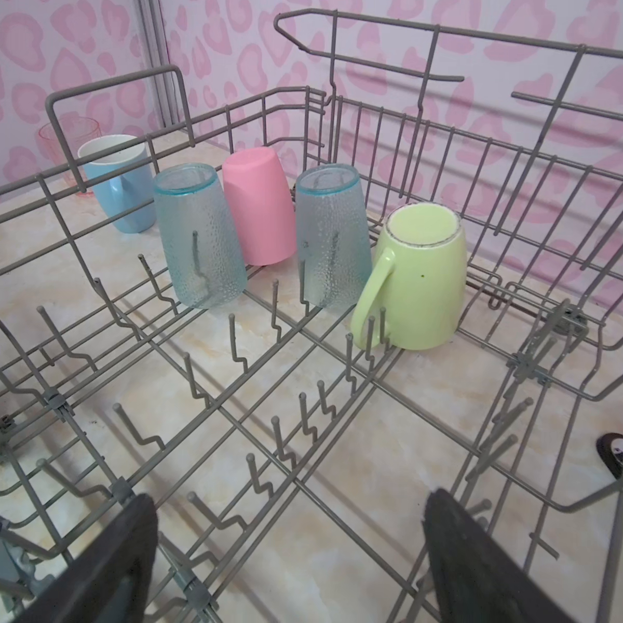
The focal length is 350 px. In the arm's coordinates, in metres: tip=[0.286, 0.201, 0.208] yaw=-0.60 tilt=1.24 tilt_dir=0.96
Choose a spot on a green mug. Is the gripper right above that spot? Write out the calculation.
Green mug: at (417, 280)
Where the gripper would land: (282, 610)
Gap right in the image ≈ 0.110 m
Gap up in the image ≈ 0.185 m
Image right, in the arm's axes = (cos(yaw), sin(yaw)) = (cos(-0.60), sin(-0.60)) = (0.825, -0.565)
Image up, in the arm's axes = (-sin(yaw), cos(yaw)) = (0.565, 0.825)
Move = gap right × image right + gap up × image up = 0.110 × (0.825, -0.565) + 0.185 × (0.565, 0.825) = (0.195, 0.090) m
Target = tip + move = (0.286, 0.201) + (0.195, 0.090) = (0.481, 0.291) m
Length of the move = √(0.195² + 0.090²) = 0.215 m
Lined up (within 0.02 m)? 0.215 ≥ 0.02, so no
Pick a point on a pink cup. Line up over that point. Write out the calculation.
Pink cup: at (257, 193)
Where the gripper would land: (282, 610)
Gap right in the image ≈ -0.026 m
Gap up in the image ≈ 0.312 m
Image right, in the arm's axes = (cos(yaw), sin(yaw)) = (cos(-0.60), sin(-0.60)) = (0.825, -0.565)
Image up, in the arm's axes = (-sin(yaw), cos(yaw)) = (0.565, 0.825)
Move = gap right × image right + gap up × image up = -0.026 × (0.825, -0.565) + 0.312 × (0.565, 0.825) = (0.155, 0.272) m
Target = tip + move = (0.286, 0.201) + (0.155, 0.272) = (0.441, 0.473) m
Length of the move = √(0.155² + 0.272²) = 0.313 m
Already lined up (within 0.02 m)? 0.313 ≥ 0.02, so no
